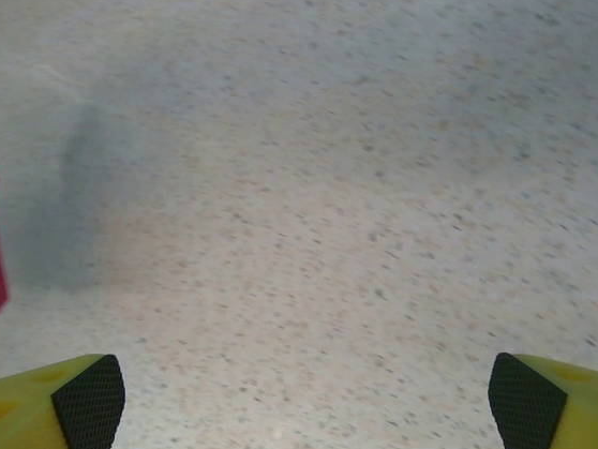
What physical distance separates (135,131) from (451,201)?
26.4 centimetres

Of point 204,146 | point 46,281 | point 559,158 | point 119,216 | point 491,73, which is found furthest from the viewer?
point 46,281

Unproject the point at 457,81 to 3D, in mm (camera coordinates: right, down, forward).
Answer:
(87, -78, 228)

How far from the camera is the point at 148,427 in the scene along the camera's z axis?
0.304 m

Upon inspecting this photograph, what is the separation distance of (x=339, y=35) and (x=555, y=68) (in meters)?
0.127

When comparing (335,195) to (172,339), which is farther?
(172,339)

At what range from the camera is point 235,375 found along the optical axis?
274mm

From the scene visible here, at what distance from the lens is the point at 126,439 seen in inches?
12.32

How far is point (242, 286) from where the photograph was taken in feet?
0.918

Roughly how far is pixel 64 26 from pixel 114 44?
94 millimetres

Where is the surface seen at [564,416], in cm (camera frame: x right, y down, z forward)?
(4.4, 3.2, 6.9)

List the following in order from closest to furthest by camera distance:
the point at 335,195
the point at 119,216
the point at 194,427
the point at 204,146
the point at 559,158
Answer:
the point at 559,158, the point at 335,195, the point at 194,427, the point at 204,146, the point at 119,216

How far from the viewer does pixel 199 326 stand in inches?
11.54

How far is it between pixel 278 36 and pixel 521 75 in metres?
0.161

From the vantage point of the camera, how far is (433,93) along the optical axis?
23.4 cm

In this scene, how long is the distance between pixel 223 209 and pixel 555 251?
20.2cm

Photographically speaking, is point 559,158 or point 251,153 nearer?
point 559,158

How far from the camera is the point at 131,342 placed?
1.061ft

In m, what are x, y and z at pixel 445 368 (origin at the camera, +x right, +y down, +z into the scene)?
(0.074, 0.073, 0.213)

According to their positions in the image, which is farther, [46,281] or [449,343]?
[46,281]

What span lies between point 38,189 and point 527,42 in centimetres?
43.3

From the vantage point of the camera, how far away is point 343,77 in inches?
10.35

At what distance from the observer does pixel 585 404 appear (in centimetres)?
6.6
